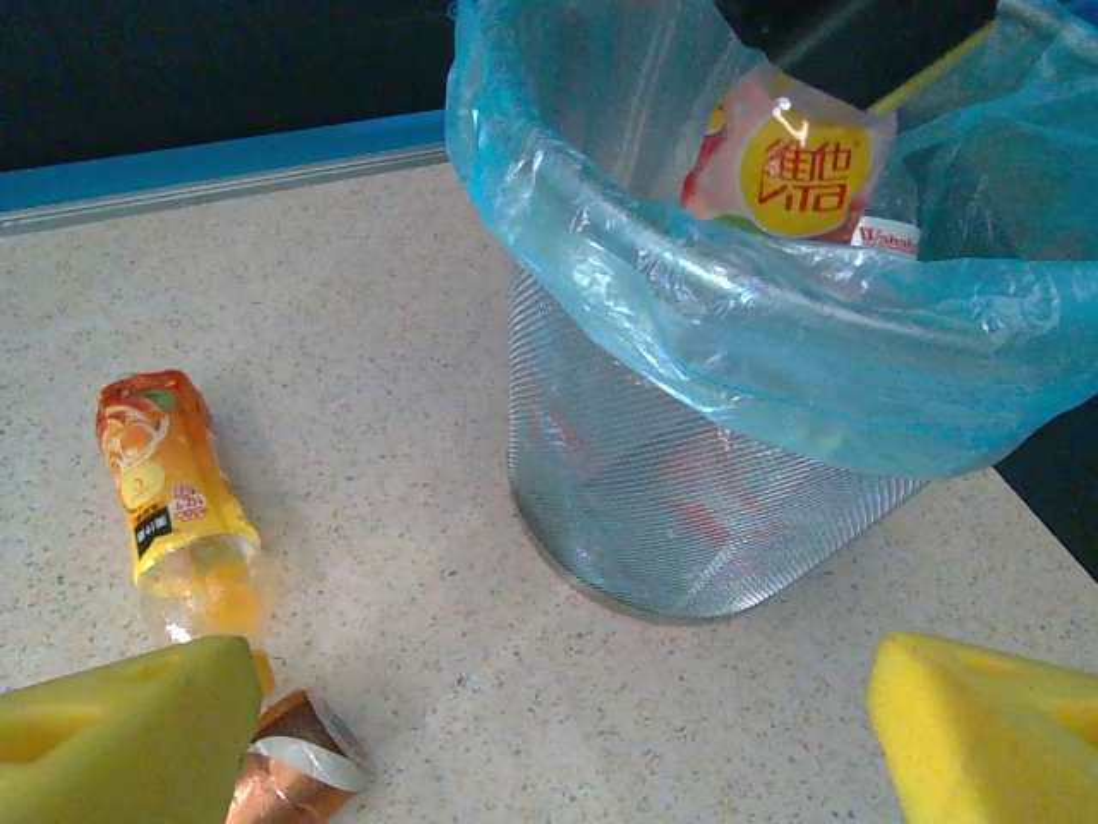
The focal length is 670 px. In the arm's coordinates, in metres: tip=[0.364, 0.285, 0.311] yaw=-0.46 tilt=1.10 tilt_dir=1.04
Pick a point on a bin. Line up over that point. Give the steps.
Bin: pixel (687, 496)
Going straight down, the gripper lands: below the image
Offset right in the image ≈ 0.073 m
Offset up in the image ≈ 0.110 m
Image right, in the arm's axes = (cos(yaw), sin(yaw)) = (cos(-0.46), sin(-0.46)) = (0.896, -0.444)
Image up, in the arm's axes = (-sin(yaw), cos(yaw)) = (0.444, 0.896)
Move = offset right × image right + offset up × image up = 0.073 × (0.896, -0.444) + 0.110 × (0.444, 0.896) = (0.114, 0.066) m
New position = tip + move = (0.364, 0.285) + (0.114, 0.066) = (0.478, 0.351) m
Length of the move = √(0.114² + 0.066²) = 0.132 m
Lined up to begin with (within 0.02 m)? 0.132 ≥ 0.02, so no
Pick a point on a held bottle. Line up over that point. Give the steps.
Held bottle: pixel (791, 163)
Going straight down, the gripper lands: below the image
Offset right in the image ≈ 0.081 m
Offset up in the image ≈ 0.168 m
Image right, in the arm's axes = (cos(yaw), sin(yaw)) = (cos(-0.46), sin(-0.46)) = (0.896, -0.444)
Image up, in the arm's axes = (-sin(yaw), cos(yaw)) = (0.444, 0.896)
Move = offset right × image right + offset up × image up = 0.081 × (0.896, -0.444) + 0.168 × (0.444, 0.896) = (0.147, 0.115) m
New position = tip + move = (0.364, 0.285) + (0.147, 0.115) = (0.511, 0.400) m
Length of the move = √(0.147² + 0.115²) = 0.187 m
Lined up to begin with (within 0.02 m)? 0.187 ≥ 0.02, so no
